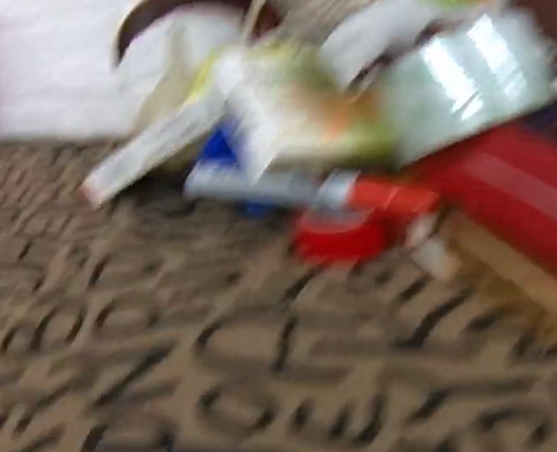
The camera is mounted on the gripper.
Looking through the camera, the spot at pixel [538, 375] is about twenty-one centimetres away.
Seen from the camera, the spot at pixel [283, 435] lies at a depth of twenty centimetres.
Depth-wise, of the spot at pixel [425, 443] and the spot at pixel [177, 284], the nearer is the spot at pixel [425, 443].
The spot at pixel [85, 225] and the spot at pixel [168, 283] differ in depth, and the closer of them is the spot at pixel [168, 283].
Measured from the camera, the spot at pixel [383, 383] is twenty-two centimetres away.
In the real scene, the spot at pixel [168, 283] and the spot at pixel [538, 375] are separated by eighteen centimetres, point to point.
